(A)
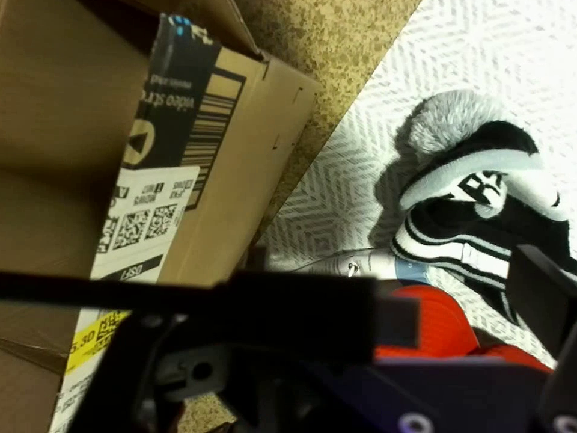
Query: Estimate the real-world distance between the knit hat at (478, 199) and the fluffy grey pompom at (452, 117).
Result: 0.076 meters
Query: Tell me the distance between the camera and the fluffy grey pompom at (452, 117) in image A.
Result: 0.353 meters
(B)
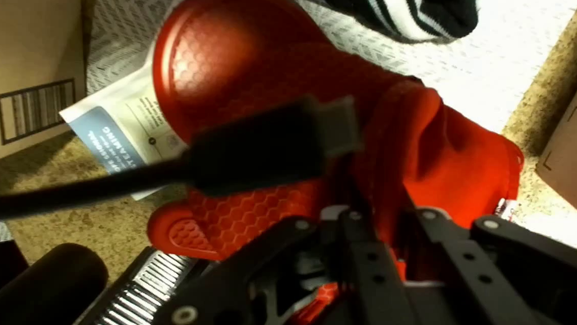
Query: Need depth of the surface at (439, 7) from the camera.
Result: 0.262 meters
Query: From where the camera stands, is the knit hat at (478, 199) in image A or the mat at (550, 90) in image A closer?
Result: the knit hat
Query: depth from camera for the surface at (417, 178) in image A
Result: 0.341 meters
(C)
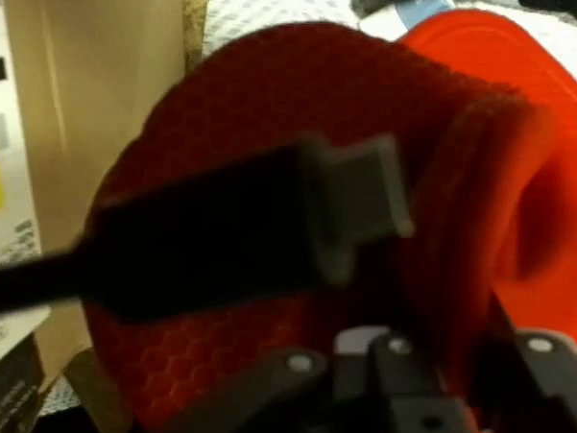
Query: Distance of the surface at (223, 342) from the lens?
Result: 0.171 meters
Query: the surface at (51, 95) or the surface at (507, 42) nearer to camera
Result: the surface at (51, 95)
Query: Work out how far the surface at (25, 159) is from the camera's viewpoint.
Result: 0.264 meters
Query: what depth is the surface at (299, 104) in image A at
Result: 0.352 meters
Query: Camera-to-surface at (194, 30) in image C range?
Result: 0.456 meters
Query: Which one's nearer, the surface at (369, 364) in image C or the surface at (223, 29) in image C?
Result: the surface at (369, 364) in image C
